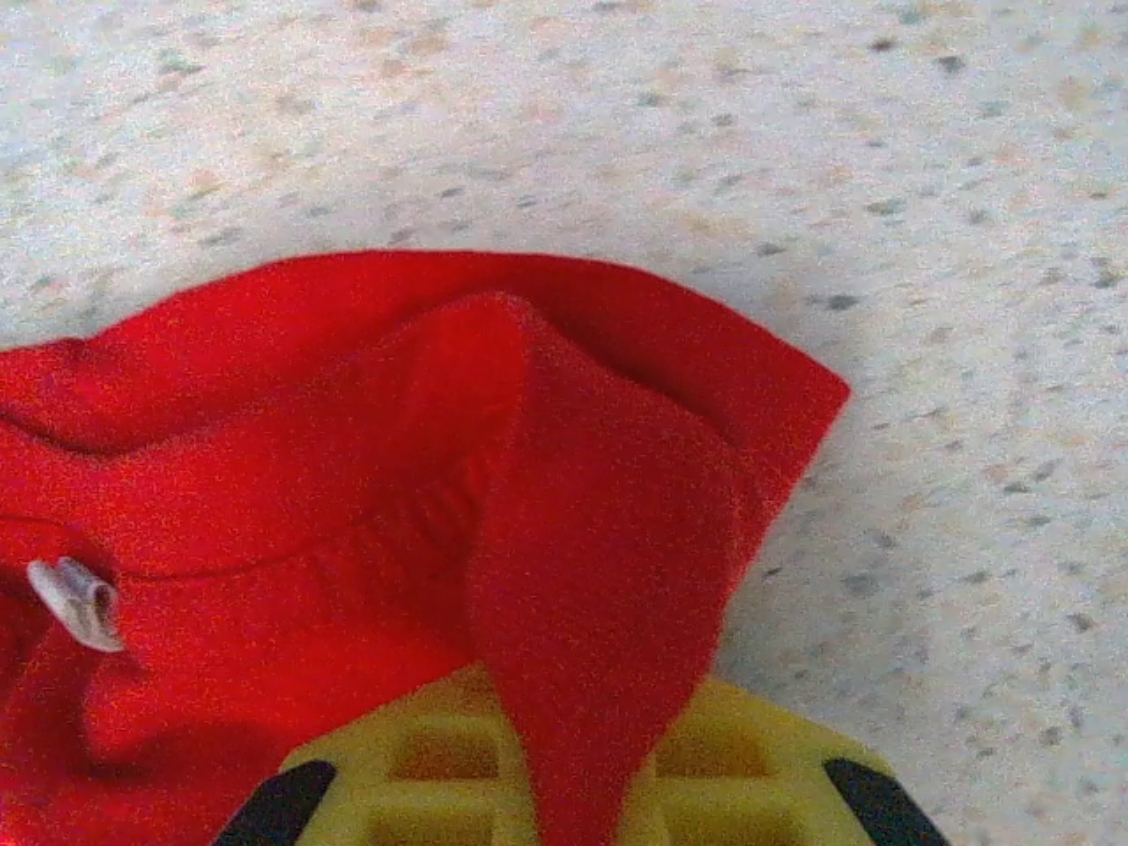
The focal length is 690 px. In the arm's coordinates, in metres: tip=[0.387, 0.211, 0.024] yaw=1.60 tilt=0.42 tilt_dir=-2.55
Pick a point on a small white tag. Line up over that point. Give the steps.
Small white tag: pixel (80, 600)
Spot straight below the gripper: (598, 642)
Gap right in the image ≈ -0.080 m
Gap up in the image ≈ 0.007 m
Image right, in the arm's axes = (cos(yaw), sin(yaw)) = (cos(1.60), sin(1.60)) = (-0.029, 1.000)
Image up, in the arm's axes = (-sin(yaw), cos(yaw)) = (-1.000, -0.029)
Move = gap right * image right + gap up * image up = -0.080 * (-0.029, 1.000) + 0.007 * (-1.000, -0.029) = (-0.005, -0.080) m
New position = tip + move = (0.387, 0.211) + (-0.005, -0.080) = (0.382, 0.131) m
Length of the move = sqrt((-0.005)^2 + (-0.080)^2) = 0.080 m
Lined up before the move (within 0.02 m)? 0.080 >= 0.02, so no
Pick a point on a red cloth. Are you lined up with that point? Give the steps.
Red cloth: pixel (349, 476)
Spot straight below the gripper: (598, 642)
Gap right in the image ≈ -0.033 m
Gap up in the image ≈ 0.028 m
Image right, in the arm's axes = (cos(yaw), sin(yaw)) = (cos(1.60), sin(1.60)) = (-0.029, 1.000)
Image up, in the arm's axes = (-sin(yaw), cos(yaw)) = (-1.000, -0.029)
Move = gap right * image right + gap up * image up = -0.033 * (-0.029, 1.000) + 0.028 * (-1.000, -0.029) = (-0.027, -0.034) m
New position = tip + move = (0.387, 0.211) + (-0.027, -0.034) = (0.360, 0.177) m
Length of the move = sqrt((-0.027)^2 + (-0.034)^2) = 0.043 m
Lined up (within 0.02 m)? 0.043 >= 0.02, so no
